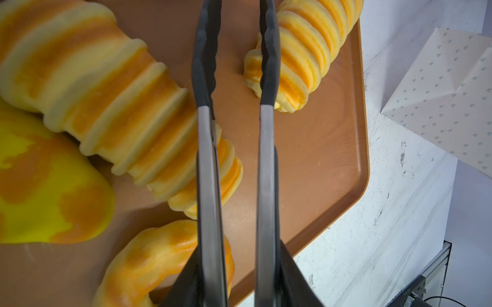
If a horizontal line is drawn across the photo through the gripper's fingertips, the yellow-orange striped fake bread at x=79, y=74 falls above it.
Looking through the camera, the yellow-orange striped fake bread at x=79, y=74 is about 3.1 inches away.
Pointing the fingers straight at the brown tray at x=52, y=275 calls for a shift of 4.9 inches left and 1.3 inches down.
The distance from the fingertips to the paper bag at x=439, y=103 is 13.5 inches.
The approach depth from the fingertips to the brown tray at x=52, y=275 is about 0.3 inches.
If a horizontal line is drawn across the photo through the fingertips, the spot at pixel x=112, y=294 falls below it.
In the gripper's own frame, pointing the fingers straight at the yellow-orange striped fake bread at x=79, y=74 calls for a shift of 2.9 inches left and 3.2 inches up.
